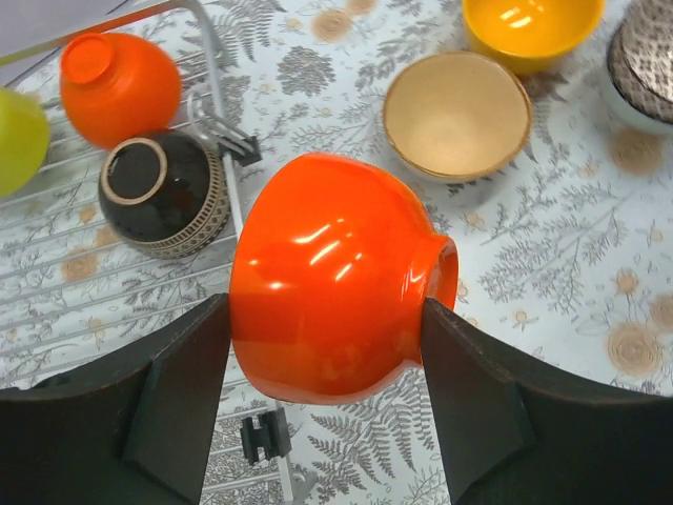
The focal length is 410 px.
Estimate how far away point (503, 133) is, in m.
0.339
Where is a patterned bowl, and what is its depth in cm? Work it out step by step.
Pixel: (162, 188)
Edges: (152, 134), (173, 258)
Span in the image = sqrt((173 - 152)^2 + (258 - 134)^2) = 126 px
Actual span ≈ 9.9 cm
Distance = focal length * actual span / span in the image = 410 * 9.9 / 126 = 32.2 cm
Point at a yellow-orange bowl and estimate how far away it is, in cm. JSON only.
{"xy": [524, 34], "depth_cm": 37.4}
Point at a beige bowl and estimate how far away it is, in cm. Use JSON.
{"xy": [456, 109], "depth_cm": 37.2}
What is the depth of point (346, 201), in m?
0.140
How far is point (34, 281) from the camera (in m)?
0.415
